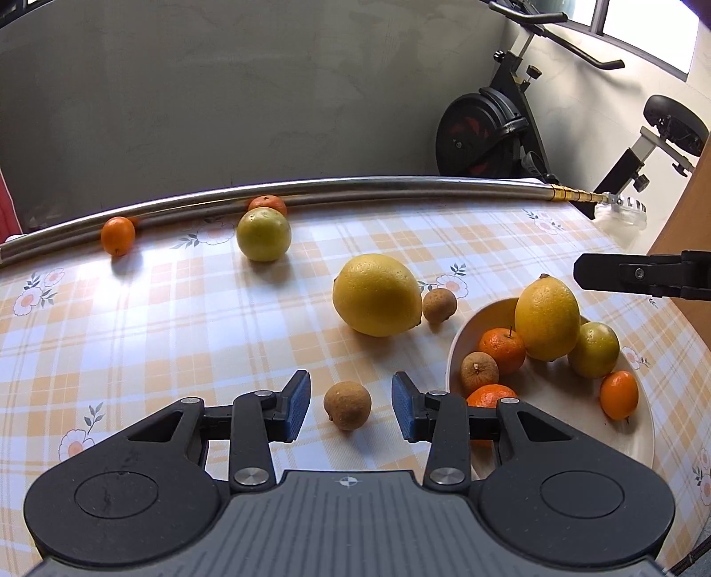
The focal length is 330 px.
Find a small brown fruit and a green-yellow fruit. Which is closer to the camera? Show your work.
Small brown fruit: pixel (347, 405), depth ≈ 17.7 cm
Green-yellow fruit: pixel (263, 234), depth ≈ 25.8 cm
Comparison: 17.7 < 25.8
Closer to the camera: small brown fruit
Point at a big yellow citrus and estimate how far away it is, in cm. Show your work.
Position in the image: (377, 294)
Opposite edges: (332, 295), (421, 295)
Size in pixels = 421 - 332 = 89 px
True size ≈ 5.9 cm
Distance from the camera = focal length × true size / size in pixels = 330 × 5.9 / 89 = 21.9 cm
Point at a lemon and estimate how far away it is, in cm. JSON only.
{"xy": [547, 320], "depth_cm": 20.6}
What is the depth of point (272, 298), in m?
0.254
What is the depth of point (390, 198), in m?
0.381
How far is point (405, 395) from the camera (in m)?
0.117
